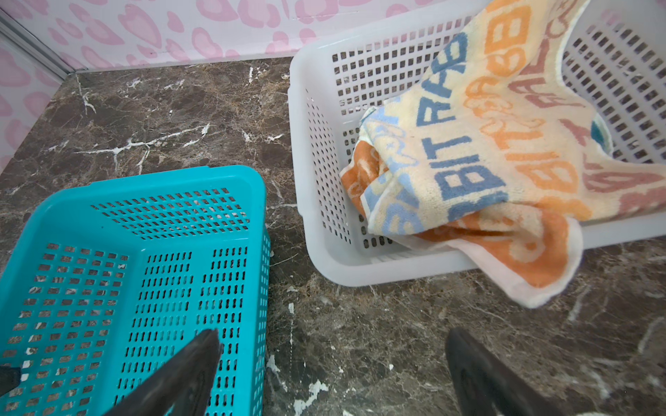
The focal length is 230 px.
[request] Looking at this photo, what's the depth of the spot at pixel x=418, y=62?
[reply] 11.8 inches
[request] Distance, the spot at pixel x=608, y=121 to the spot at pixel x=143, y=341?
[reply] 22.7 inches
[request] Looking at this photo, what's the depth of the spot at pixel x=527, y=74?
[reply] 11.3 inches
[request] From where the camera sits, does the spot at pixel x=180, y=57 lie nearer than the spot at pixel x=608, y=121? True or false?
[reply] false
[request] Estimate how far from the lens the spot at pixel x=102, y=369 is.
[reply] 10.8 inches
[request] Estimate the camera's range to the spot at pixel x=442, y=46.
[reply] 11.3 inches
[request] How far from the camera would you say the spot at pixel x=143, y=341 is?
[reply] 11.1 inches
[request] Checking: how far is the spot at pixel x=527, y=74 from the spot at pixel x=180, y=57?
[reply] 24.1 inches
